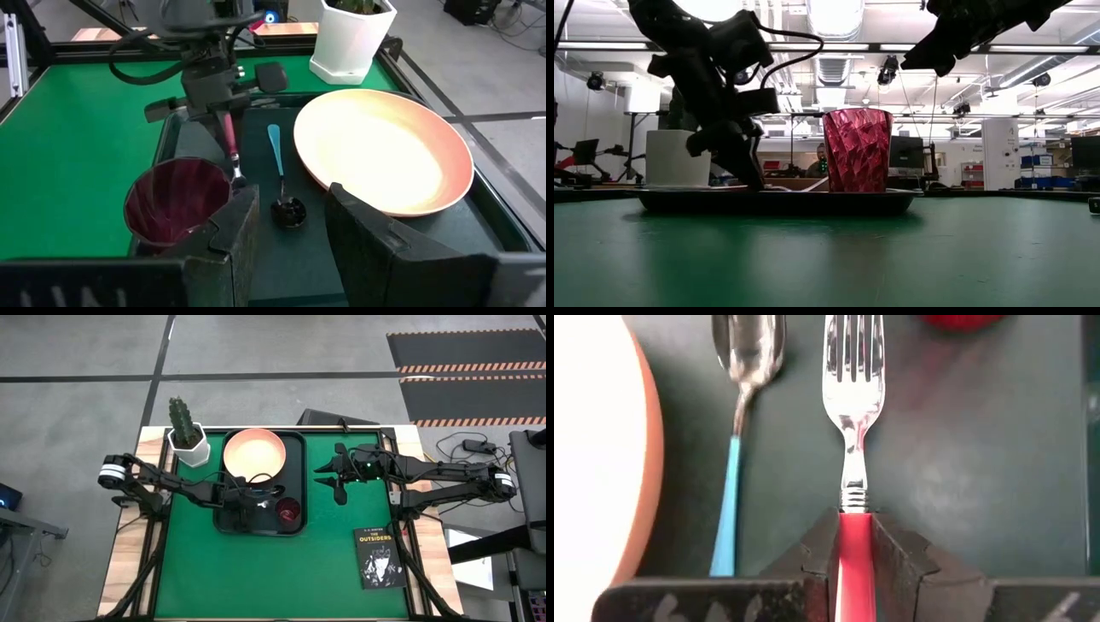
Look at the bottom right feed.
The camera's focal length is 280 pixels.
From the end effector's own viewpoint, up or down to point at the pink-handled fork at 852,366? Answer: up
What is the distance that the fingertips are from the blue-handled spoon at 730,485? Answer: 69 mm
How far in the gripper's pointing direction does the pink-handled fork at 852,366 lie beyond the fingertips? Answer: 35 mm
